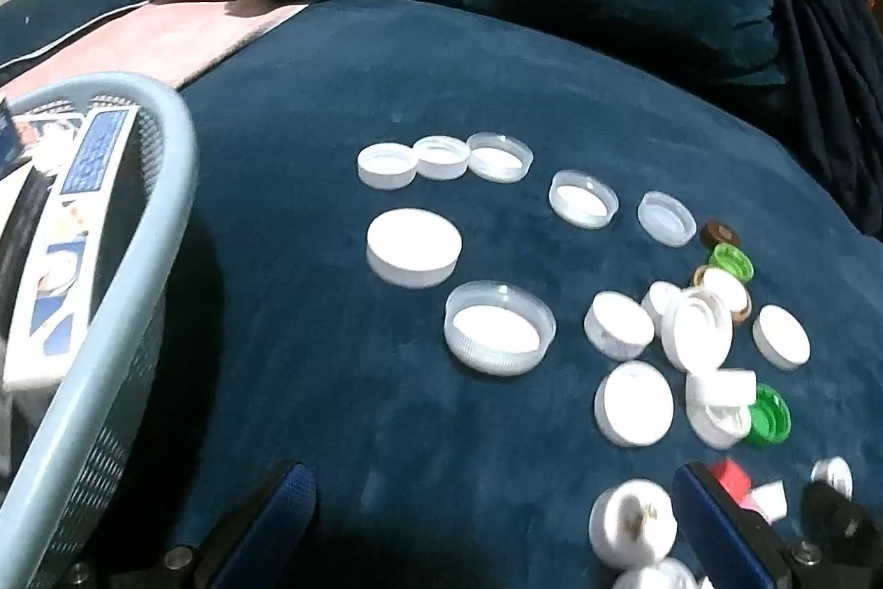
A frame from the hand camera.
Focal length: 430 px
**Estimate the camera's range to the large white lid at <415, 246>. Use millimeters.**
174 mm.

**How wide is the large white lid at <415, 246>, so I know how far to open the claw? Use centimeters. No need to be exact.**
4 cm.

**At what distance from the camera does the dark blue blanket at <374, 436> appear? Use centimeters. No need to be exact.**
14 cm.

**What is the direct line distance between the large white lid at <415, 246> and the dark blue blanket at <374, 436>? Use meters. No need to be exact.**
0.08 m.

